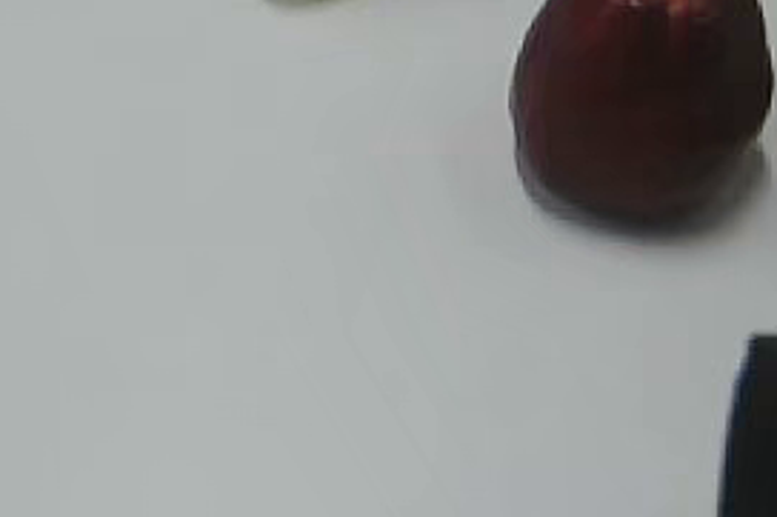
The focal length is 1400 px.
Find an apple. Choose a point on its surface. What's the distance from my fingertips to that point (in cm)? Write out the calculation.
Where the fingertips would meet: pixel (303, 431), depth: about 12.0 cm
Apple: pixel (641, 81), depth: about 38.8 cm
Forward = object depth - fingertip depth = 38.8 - 12.0 = 26.8 cm
Right of the fingertips: about 9.8 cm
Down from the fingertips: about -2.6 cm
Total distance = sqrt(forward^2 + right^2 + down^2) = sqrt(26.8^2 + 9.8^2 + (-2.6)^2) = 28.7 cm
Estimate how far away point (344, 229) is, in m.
0.43
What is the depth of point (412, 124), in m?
0.46
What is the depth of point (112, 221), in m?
0.44
